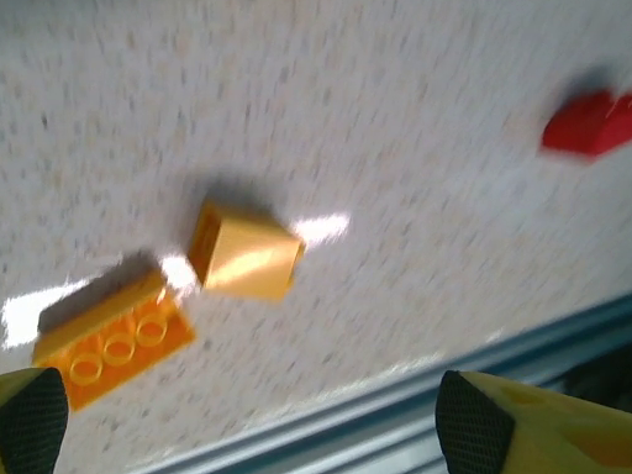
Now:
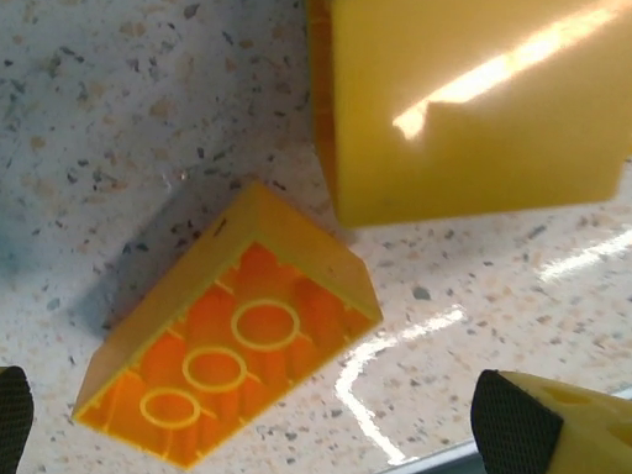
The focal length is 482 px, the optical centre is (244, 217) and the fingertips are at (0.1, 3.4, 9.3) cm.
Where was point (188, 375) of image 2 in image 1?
[106, 350]
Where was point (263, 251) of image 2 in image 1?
[160, 298]
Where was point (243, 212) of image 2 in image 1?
[155, 279]
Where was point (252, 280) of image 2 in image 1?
[150, 310]
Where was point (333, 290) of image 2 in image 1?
[185, 319]
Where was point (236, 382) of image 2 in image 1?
[127, 358]
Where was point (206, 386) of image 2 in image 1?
[110, 359]
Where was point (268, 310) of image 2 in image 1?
[154, 325]
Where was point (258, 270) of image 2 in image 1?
[154, 306]
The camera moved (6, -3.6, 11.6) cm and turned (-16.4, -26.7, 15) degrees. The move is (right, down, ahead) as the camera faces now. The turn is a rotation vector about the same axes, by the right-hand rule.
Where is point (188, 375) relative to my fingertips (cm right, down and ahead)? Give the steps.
In image 1: (106, 350)
Lens distortion: small
Without the rotation = (106, 350) rotated by (16.4, 26.7, -15) degrees = (355, 208)
Parallax in x = 355 - 188 = 167 px
Pixels from centre = 355 - 244 = 111 px
Depth = (focal length * move right - pixels from centre * move ahead) / parallax = (482 * 6 - 111 * 11.6) / 167 = (2892 - 1287.6) / 167 = 1604.4 / 167 = 9.6 cm
Right of the camera = (x - centre x) * depth / focal length = (188 - 244) * 9.6 / 482 = -1.1 cm
Down from the camera = (y - centre y) * depth / focal length = (375 - 217) * 9.6 / 482 = 3.1 cm
Offset = (right, down, depth) - fingertips = (-1.1, 3.1, 9.6) - (0.1, 3.4, 9.3) = (-1.2, -0.3, 0.3) cm
Between the fingers? yes
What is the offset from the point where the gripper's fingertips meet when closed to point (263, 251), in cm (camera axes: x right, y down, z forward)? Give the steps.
In image 1: (160, 298)
Lens distortion: small
Without the rotation = (160, 298) rotated by (16.4, 26.7, -15) degrees = (394, 147)
Parallax in x = 394 - 263 = 131 px
Pixels from centre = 394 - 244 = 150 px
Depth = (focal length * move right - pixels from centre * move ahead) / parallax = (482 * 6 - 150 * 11.6) / 131 = (2892 - 1740) / 131 = 1152 / 131 = 8.8 cm
Right of the camera = (x - centre x) * depth / focal length = (263 - 244) * 8.8 / 482 = 0.3 cm
Down from the camera = (y - centre y) * depth / focal length = (251 - 217) * 8.8 / 482 = 0.6 cm
Offset = (right, down, depth) - fingertips = (0.3, 0.6, 8.8) - (0.1, 3.4, 9.3) = (0.2, -2.8, -0.5) cm
Between the fingers? no
